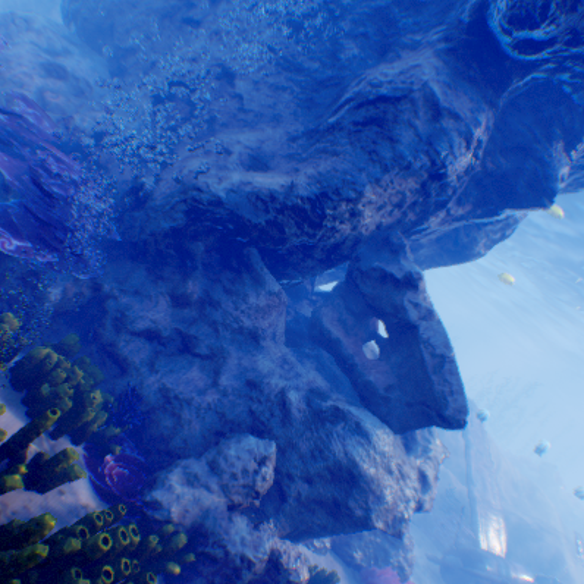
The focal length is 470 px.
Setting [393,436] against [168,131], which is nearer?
[393,436]

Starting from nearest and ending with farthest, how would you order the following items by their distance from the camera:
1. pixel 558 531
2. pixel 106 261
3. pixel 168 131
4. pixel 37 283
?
1. pixel 37 283
2. pixel 106 261
3. pixel 168 131
4. pixel 558 531

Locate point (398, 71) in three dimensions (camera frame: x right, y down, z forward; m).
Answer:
(1.52, -3.11, 6.96)

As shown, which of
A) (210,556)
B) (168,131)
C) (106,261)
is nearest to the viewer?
(210,556)

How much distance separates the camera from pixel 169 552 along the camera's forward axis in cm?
485

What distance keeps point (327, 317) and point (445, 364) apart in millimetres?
2292

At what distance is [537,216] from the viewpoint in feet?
75.8

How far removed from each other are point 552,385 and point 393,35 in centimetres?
8076

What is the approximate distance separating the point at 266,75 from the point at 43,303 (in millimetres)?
5313

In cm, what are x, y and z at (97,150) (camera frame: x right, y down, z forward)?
(-357, -256, 894)

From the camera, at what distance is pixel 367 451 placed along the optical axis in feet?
21.7

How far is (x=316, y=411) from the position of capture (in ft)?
22.5

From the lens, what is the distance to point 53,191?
659 cm

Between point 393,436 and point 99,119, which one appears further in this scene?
point 99,119

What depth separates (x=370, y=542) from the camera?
9.34m

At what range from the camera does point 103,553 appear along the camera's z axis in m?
3.95

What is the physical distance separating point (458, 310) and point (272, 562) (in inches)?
3114

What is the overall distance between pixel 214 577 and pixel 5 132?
24.1 ft

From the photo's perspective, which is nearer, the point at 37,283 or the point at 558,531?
the point at 37,283

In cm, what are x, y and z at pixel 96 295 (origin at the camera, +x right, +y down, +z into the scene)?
(-292, 9, 707)

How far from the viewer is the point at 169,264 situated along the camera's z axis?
24.7 feet

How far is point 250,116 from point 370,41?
229 cm

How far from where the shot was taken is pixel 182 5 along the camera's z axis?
994 centimetres
